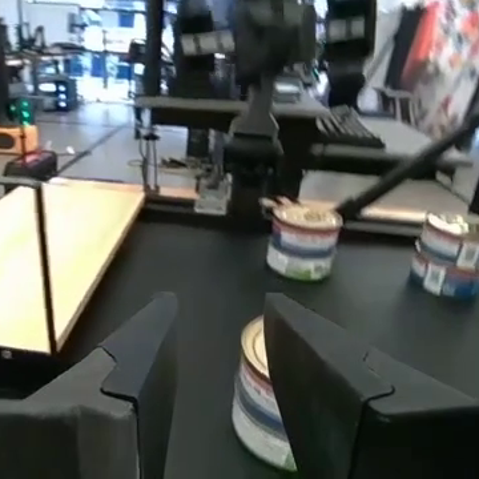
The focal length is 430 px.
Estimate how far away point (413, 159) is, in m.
0.636
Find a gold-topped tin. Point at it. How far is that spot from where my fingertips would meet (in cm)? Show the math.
Where the fingertips would meet: pixel (220, 319), depth ~ 11.0 cm
Gold-topped tin: pixel (302, 217), depth ~ 54.1 cm
Ahead = object depth - fingertip depth = 54.1 - 11.0 = 43.1 cm
Right of the fingertips ~ 14.3 cm
Down from the fingertips ~ -5.2 cm
Distance = sqrt(ahead**2 + right**2 + down**2) = sqrt(43.1**2 + 14.3**2 + (-5.2)**2) = 45.7 cm
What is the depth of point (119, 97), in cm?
493.5
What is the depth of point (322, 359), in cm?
7.1
